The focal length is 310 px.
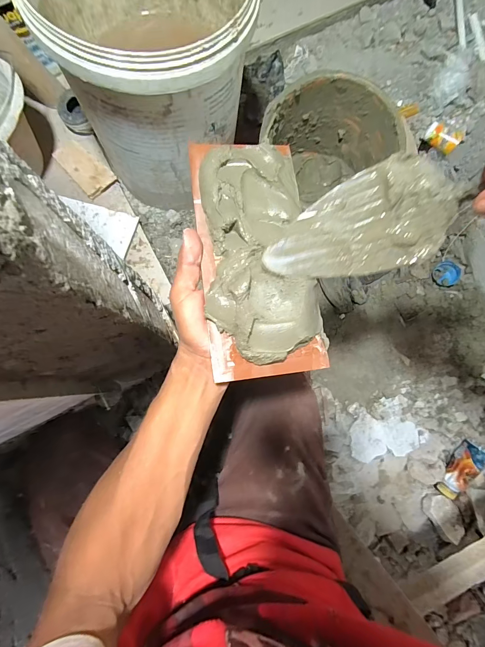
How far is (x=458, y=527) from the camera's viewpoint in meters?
0.704

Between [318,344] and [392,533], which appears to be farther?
[392,533]

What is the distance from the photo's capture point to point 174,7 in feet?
1.848

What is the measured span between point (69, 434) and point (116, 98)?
54.9 cm

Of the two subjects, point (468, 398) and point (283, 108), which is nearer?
point (283, 108)

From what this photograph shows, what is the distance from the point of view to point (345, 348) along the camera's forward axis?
2.421ft

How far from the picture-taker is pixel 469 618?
2.206 ft

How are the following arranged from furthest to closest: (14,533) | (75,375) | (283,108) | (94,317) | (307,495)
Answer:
(14,533), (283,108), (307,495), (75,375), (94,317)

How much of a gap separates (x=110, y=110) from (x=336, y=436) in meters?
0.734

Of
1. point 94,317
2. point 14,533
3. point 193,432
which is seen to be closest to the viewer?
point 94,317

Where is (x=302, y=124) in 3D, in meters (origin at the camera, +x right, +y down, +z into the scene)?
(0.132, -0.436, 0.681)

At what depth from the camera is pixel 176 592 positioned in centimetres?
36.6

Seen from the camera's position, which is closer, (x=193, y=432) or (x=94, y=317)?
(x=94, y=317)

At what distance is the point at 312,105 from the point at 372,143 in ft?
0.496

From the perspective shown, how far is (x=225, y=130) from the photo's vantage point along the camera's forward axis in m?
0.555

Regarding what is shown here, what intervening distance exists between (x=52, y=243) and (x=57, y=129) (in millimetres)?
739

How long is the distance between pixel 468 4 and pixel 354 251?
45.54 inches

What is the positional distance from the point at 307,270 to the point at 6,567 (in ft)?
2.722

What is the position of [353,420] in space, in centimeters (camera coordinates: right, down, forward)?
(25.7, 22.6, 72.1)

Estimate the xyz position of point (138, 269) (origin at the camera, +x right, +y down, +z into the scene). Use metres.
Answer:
(-0.225, -0.117, 0.670)

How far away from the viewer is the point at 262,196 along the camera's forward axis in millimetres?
324

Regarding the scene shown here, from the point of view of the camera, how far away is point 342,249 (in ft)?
0.919

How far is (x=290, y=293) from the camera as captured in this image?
11.52 inches
